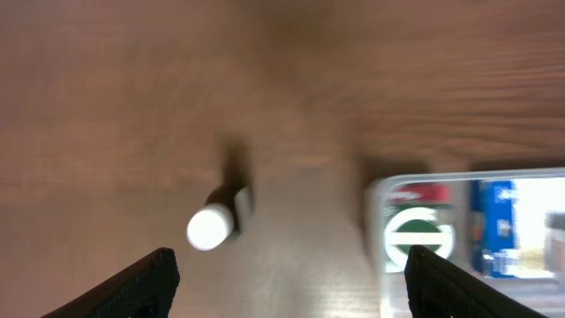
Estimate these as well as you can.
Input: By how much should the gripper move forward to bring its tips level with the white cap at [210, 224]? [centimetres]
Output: About 10.7 cm.
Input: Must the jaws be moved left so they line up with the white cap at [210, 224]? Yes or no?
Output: Yes.
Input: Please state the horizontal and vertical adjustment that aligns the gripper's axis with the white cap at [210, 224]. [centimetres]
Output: 5.7 cm to the left; 7.1 cm down.
